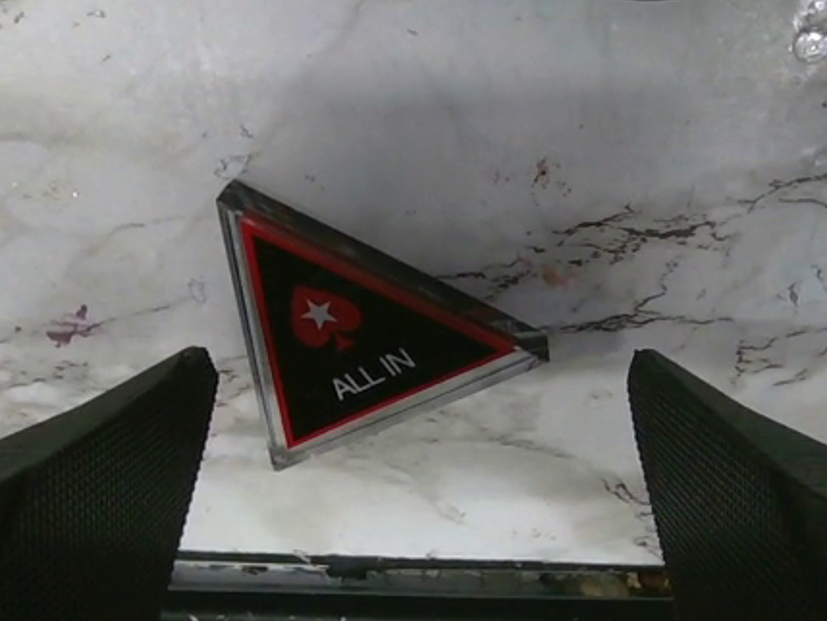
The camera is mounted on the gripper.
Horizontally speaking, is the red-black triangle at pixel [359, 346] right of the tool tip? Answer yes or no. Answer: No.
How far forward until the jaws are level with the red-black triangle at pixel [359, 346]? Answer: 0.006m.
